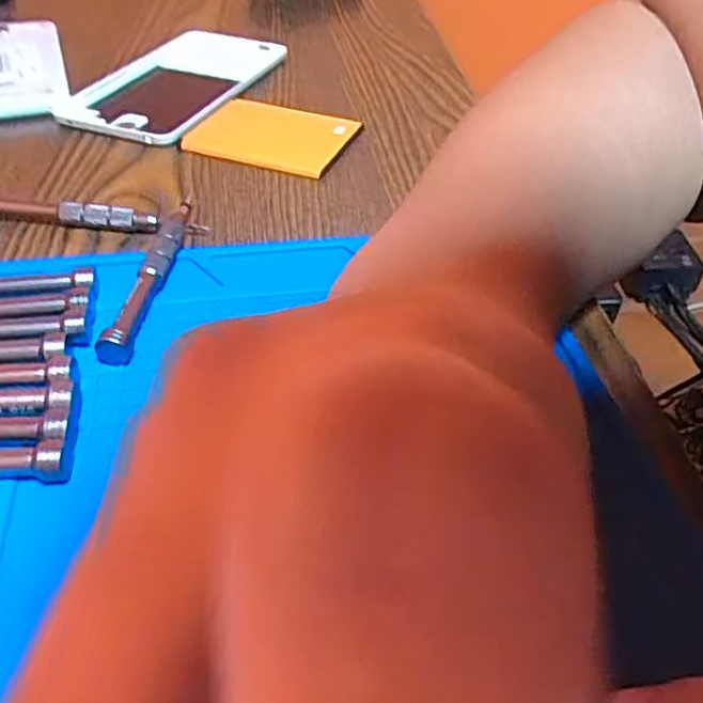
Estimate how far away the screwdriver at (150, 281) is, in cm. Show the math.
Edge pixels: (191, 199), (112, 344)
Actual size parallel to the image plane ≈ 6.4 cm
Size in the image = √((191 − 112)² + (344 − 199)²) = 165 px
Focal length ≈ 670 px
Depth = focal length × actual size / size in the image = 670 × 6.4 / 165 = 26.0 cm
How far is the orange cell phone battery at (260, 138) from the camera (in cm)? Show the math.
Edge pixels: (181, 147), (362, 125)
Actual size parallel to the image plane ≈ 9.9 cm
Size in the image = √((362 − 181)² + (147 − 125)²) = 182 px
Depth = focal length × actual size / size in the image = 670 × 9.9 / 182 = 36.4 cm
